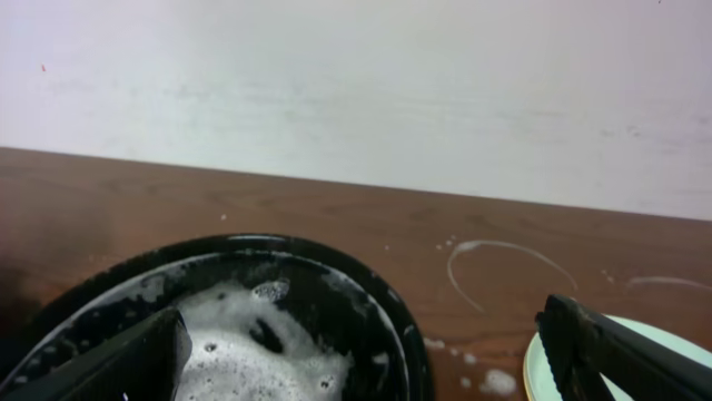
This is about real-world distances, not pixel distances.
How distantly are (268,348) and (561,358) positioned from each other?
290 mm

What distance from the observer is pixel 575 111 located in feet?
1.826

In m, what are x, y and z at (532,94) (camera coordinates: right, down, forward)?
(0.277, -0.162, 0.554)

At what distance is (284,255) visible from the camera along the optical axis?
1.445ft

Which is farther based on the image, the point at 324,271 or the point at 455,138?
the point at 455,138

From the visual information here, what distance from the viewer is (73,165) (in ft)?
2.197

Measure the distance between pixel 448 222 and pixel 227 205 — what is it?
1.128 ft

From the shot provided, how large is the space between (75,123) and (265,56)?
41.8 cm

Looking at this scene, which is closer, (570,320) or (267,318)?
(570,320)

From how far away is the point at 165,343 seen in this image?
0.284 feet

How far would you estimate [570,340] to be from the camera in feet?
0.273

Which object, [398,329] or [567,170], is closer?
[398,329]

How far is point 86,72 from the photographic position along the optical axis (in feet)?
2.086

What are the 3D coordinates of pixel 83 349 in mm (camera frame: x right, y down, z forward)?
(-239, 133, 318)

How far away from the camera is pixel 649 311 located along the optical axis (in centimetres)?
40.1

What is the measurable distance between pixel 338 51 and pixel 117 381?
55.4 cm

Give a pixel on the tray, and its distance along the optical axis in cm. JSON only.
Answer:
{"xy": [406, 335], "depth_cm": 33.0}

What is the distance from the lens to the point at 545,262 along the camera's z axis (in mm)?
473
